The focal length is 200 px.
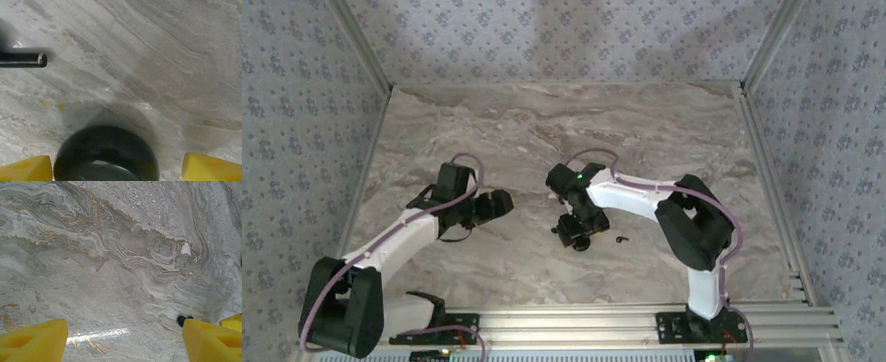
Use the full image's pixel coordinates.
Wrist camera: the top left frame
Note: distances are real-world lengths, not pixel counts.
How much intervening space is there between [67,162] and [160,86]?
0.163 ft

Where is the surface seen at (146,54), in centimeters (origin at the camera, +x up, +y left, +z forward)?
(1.4, -1.0, 8.0)

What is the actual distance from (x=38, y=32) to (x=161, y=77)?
52mm

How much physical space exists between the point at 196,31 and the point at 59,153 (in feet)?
0.241

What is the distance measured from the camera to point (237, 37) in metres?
0.075

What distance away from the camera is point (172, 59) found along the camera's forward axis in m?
0.080

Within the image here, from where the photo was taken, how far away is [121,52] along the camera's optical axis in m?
0.080

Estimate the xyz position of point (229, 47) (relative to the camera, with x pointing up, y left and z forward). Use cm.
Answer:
(1.6, -4.1, 7.7)

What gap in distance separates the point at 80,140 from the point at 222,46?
0.067m

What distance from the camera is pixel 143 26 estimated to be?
0.075 metres

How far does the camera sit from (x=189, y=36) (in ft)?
0.248

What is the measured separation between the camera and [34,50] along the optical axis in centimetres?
8.1

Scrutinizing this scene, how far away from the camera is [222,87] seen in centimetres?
8.5

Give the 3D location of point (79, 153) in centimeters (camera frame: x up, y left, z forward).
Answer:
(-2.5, 1.6, 8.1)

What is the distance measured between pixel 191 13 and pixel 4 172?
3.47 inches

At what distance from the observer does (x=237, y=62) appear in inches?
3.13

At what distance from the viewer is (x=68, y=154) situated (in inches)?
3.27

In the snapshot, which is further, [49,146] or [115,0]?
[49,146]

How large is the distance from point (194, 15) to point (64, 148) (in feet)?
0.239

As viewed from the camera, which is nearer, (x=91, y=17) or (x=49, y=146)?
(x=91, y=17)

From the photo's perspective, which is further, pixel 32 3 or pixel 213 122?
pixel 213 122
